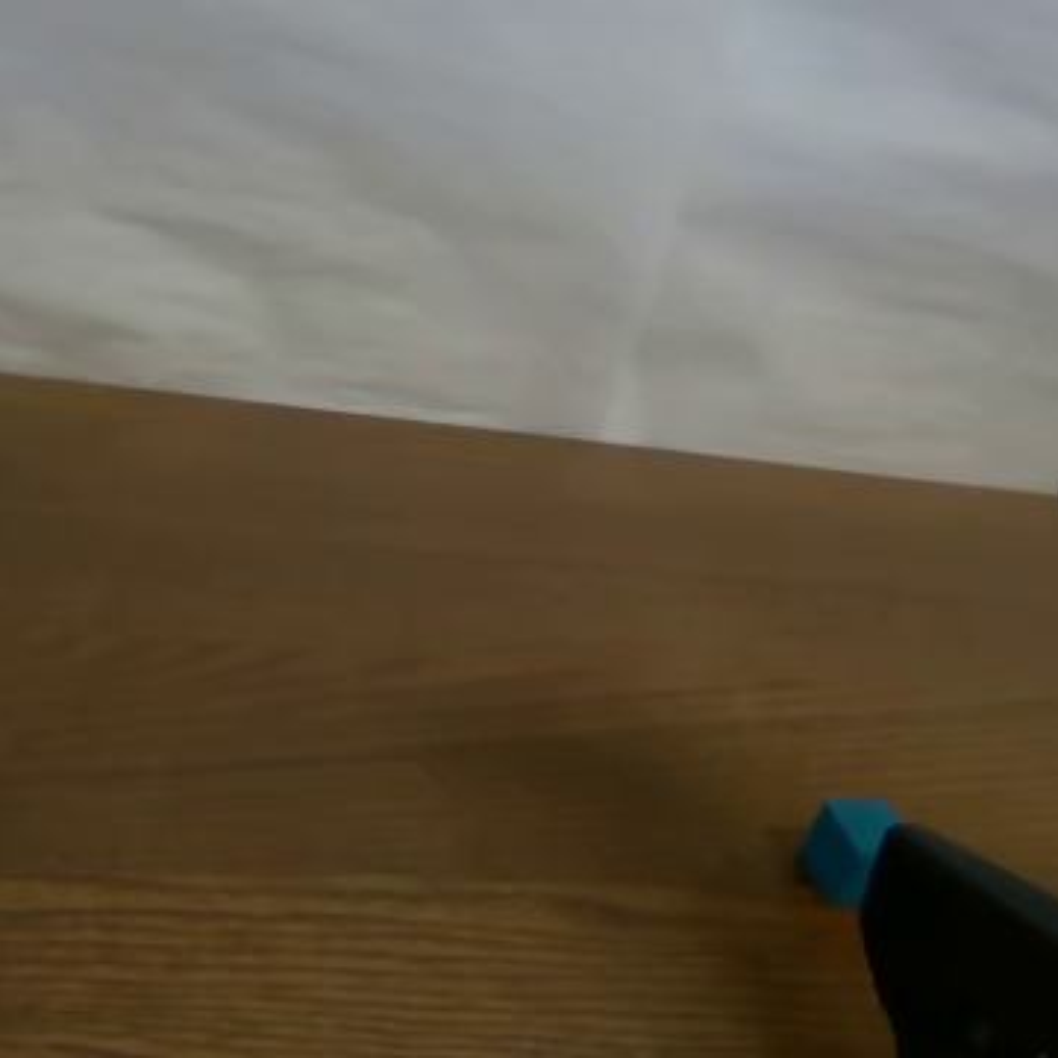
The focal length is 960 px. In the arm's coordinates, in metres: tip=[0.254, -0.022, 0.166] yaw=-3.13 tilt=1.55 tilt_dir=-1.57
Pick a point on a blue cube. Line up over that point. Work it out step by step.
Blue cube: at (850, 827)
Spot straight below the gripper: below the picture
Offset right in the picture ≈ 0.182 m
Offset up in the picture ≈ 0.194 m
Picture right, in the arm's axes = (cos(yaw), sin(yaw)) = (cos(-3.13), sin(-3.13)) = (-1.000, -0.012)
Picture up, in the arm's axes = (-sin(yaw), cos(yaw)) = (0.012, -1.000)
Move = offset right × picture right + offset up × picture up = 0.182 × (-1.000, -0.012) + 0.194 × (0.012, -1.000) = (-0.180, -0.196) m
Target = tip + move = (0.254, -0.022) + (-0.180, -0.196) = (0.074, -0.218) m
Distance to move = √((-0.180)² + (-0.196)²) = 0.266 m
Lined up to begin with (within 0.02 m)? 0.266 ≥ 0.02, so no
